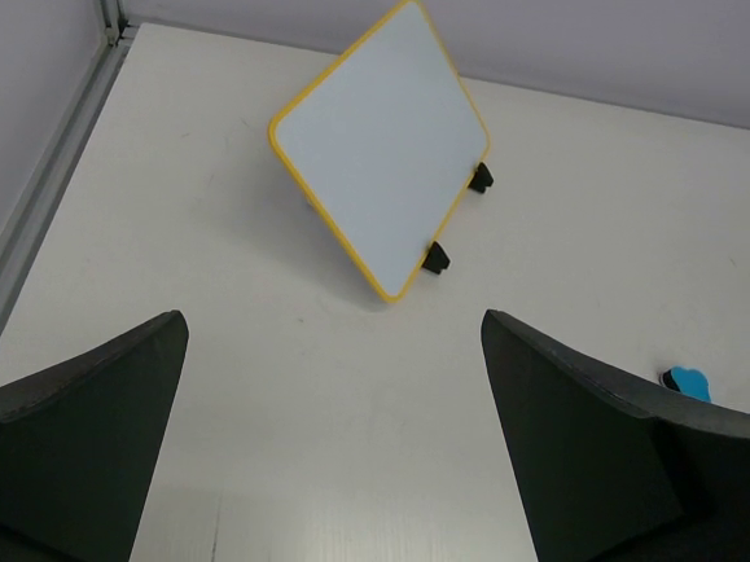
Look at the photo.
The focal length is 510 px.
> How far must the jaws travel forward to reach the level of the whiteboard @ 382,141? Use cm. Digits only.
33.9
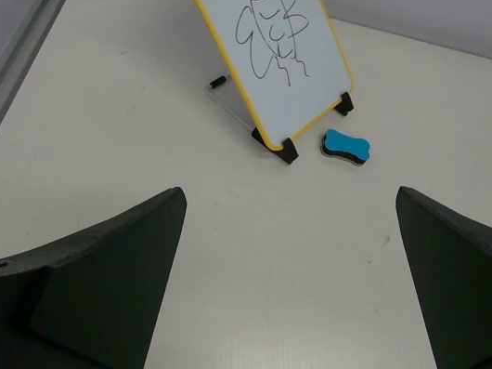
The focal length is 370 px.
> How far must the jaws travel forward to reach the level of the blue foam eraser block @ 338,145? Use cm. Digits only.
26.6
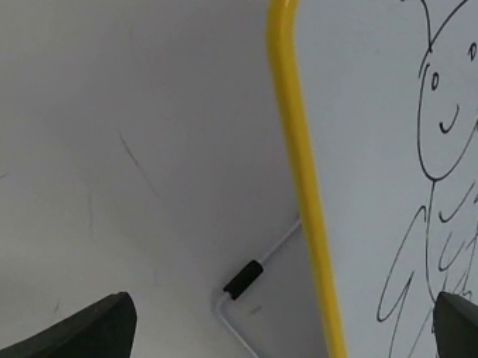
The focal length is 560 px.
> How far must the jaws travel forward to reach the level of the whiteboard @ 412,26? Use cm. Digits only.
9.1
